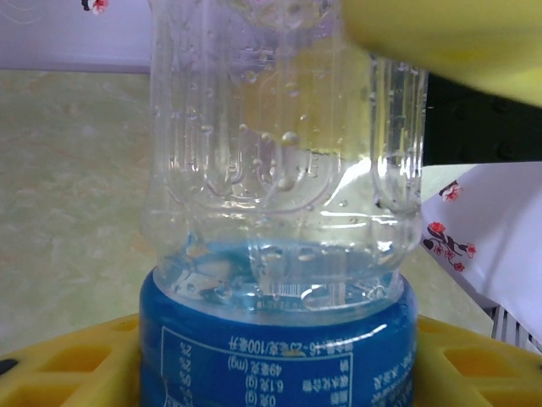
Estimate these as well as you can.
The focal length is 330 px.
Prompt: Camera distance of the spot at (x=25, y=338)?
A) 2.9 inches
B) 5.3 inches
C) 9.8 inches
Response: C) 9.8 inches

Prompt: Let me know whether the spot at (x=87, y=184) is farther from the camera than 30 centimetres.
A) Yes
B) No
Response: A) Yes

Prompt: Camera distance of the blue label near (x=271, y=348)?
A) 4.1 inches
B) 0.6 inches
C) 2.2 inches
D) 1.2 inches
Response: C) 2.2 inches

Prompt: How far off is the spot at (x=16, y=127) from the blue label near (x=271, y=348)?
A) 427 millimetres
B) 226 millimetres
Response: A) 427 millimetres

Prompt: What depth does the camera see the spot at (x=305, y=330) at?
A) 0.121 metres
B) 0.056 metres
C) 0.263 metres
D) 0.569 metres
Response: B) 0.056 metres

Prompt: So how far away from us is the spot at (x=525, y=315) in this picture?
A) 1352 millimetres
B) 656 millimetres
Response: B) 656 millimetres

